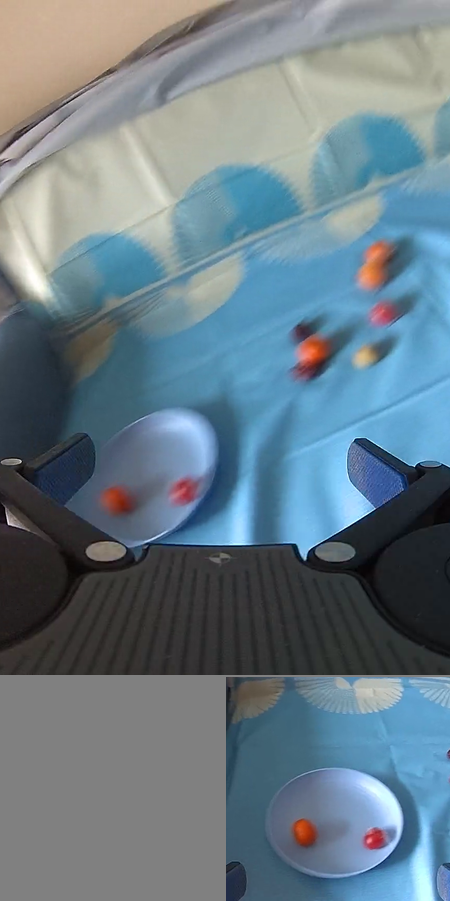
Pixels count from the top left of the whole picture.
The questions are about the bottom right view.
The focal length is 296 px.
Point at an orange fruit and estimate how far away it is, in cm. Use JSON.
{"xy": [304, 831], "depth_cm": 38.4}
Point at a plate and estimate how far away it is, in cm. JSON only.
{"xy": [289, 802], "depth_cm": 43.4}
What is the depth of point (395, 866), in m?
0.38
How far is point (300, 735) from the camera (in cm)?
56.3
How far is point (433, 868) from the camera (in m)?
0.37
